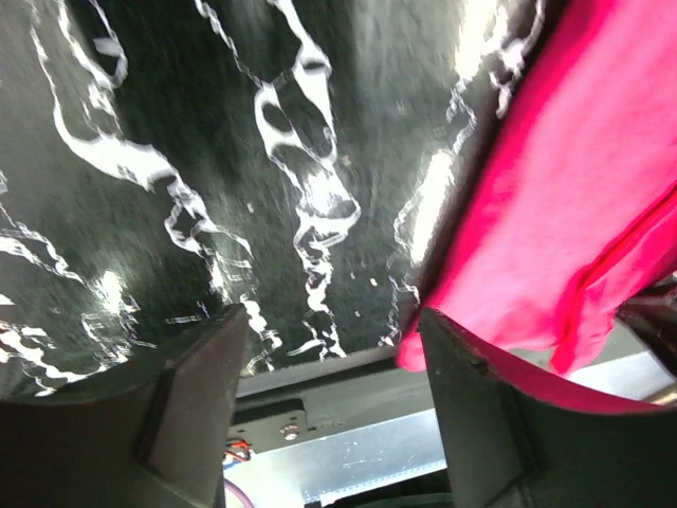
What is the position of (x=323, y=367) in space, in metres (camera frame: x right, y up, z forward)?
(-0.012, -0.077, 0.288)

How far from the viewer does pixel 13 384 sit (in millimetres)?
205

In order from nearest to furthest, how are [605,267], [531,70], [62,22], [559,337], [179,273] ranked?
1. [62,22]
2. [531,70]
3. [179,273]
4. [605,267]
5. [559,337]

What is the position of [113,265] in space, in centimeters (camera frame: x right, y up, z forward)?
(-8.8, -0.3, 16.0)

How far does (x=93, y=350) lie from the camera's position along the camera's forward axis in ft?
0.659

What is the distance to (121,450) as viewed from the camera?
2.47 inches

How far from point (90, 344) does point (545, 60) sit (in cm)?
22.5

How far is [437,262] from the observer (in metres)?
0.218

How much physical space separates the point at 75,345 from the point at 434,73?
19.6 centimetres

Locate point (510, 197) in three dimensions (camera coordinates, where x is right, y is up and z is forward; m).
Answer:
(0.076, 0.027, 0.183)

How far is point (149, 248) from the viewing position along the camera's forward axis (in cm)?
15.8

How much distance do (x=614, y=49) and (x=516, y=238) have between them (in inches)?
3.79

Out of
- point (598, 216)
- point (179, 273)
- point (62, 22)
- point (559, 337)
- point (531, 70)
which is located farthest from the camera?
point (559, 337)

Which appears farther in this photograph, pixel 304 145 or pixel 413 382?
pixel 413 382

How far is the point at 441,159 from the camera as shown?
0.160m

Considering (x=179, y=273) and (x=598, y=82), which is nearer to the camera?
(x=598, y=82)

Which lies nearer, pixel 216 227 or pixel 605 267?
pixel 216 227

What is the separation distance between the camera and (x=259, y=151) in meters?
0.137

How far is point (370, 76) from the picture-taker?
0.126 meters

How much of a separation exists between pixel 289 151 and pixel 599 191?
5.98 inches

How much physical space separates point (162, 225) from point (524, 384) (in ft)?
0.425

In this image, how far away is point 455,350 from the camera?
0.343ft

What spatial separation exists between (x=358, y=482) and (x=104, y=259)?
62.8 cm
